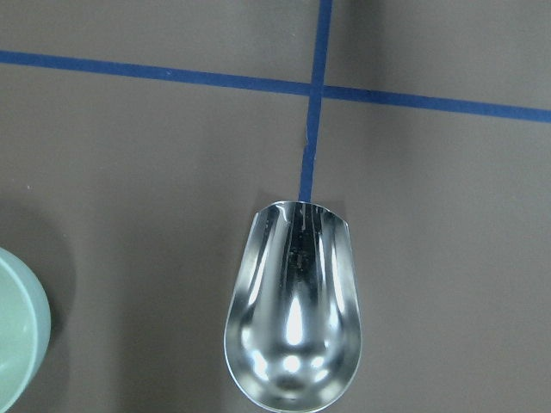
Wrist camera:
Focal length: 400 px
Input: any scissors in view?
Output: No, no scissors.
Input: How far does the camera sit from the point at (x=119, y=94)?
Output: 315 mm
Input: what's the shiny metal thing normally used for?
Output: It's normally used for scooping up loose stuff like ice or grains.
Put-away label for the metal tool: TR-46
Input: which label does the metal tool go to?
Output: It goes to TR-46.
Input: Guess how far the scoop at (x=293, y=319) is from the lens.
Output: 287 mm
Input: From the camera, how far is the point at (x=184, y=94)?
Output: 315 mm
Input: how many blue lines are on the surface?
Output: There are two blue lines.
